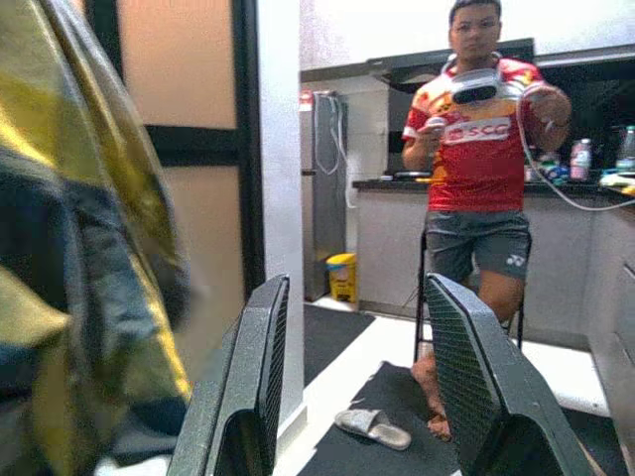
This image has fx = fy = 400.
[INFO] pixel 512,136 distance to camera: 119.5 cm.
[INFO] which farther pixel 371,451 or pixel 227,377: Pixel 371,451.
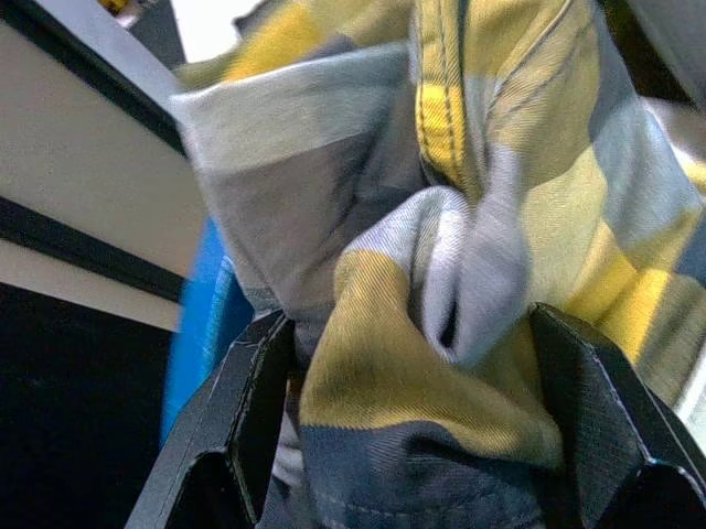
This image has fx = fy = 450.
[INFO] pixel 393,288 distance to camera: 8.2 cm.
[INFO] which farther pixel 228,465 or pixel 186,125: Pixel 186,125.
